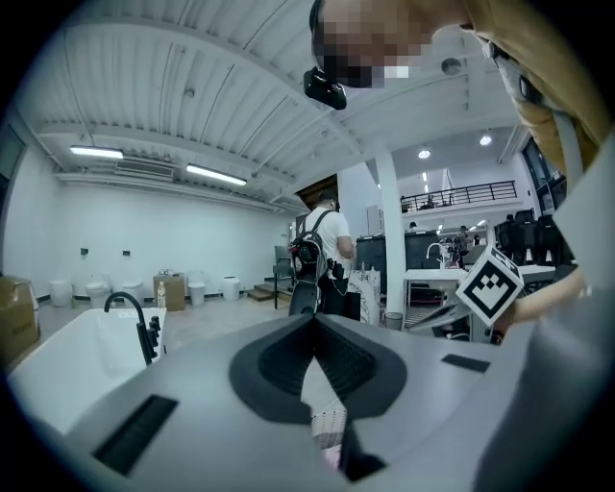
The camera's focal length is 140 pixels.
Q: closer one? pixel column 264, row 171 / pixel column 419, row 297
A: Pixel column 419, row 297 is nearer.
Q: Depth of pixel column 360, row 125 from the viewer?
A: The camera is 1.71 m from pixel column 360, row 125.
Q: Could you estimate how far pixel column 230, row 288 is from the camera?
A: It's 3.04 m away.
